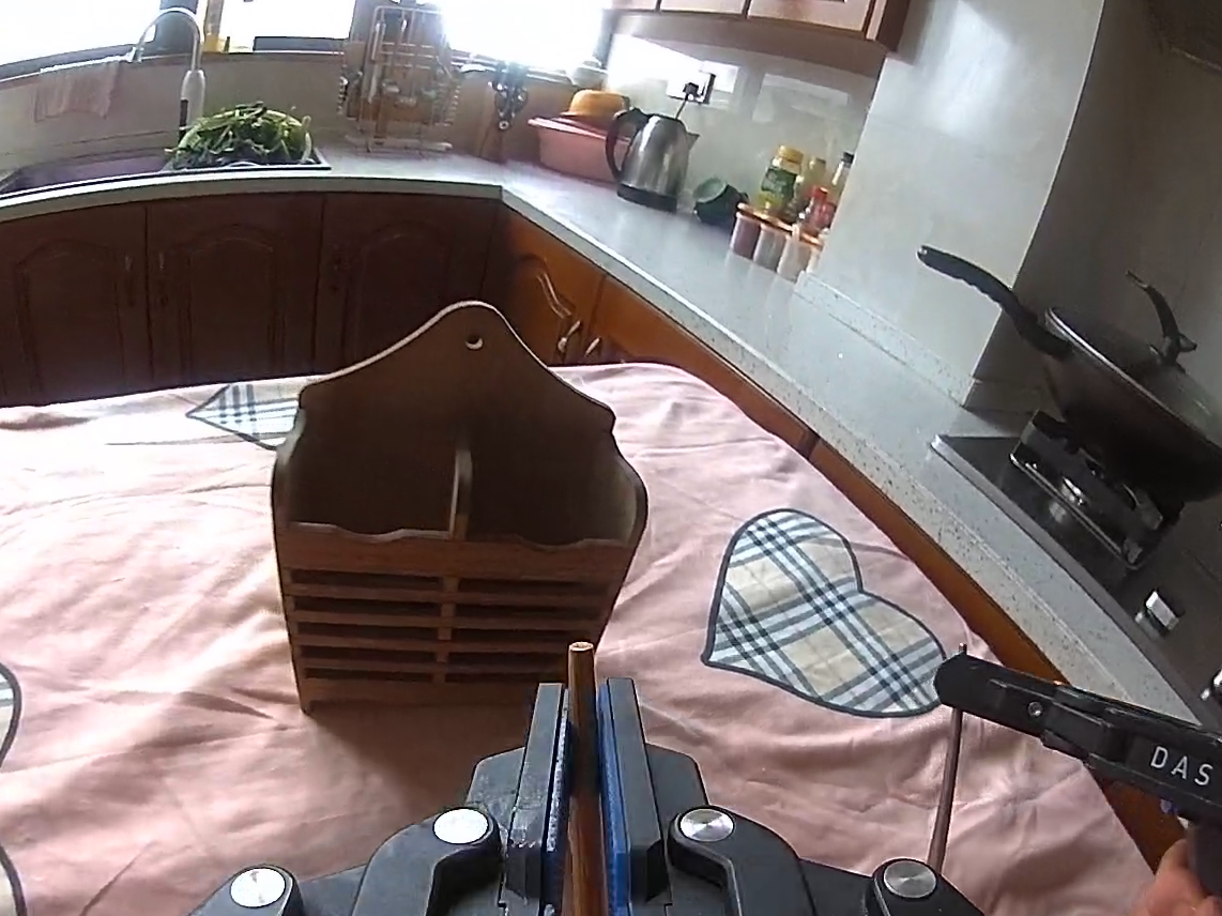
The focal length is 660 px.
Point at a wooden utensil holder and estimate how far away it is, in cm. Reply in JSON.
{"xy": [461, 507], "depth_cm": 24.3}
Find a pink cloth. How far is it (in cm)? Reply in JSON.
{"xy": [87, 546], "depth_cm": 33.1}
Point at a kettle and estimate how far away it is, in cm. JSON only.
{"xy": [652, 169], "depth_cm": 134.8}
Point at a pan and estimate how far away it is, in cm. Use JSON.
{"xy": [1121, 391], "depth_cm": 48.4}
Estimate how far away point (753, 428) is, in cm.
64.1
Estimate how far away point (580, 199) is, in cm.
126.1
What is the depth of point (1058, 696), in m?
0.164
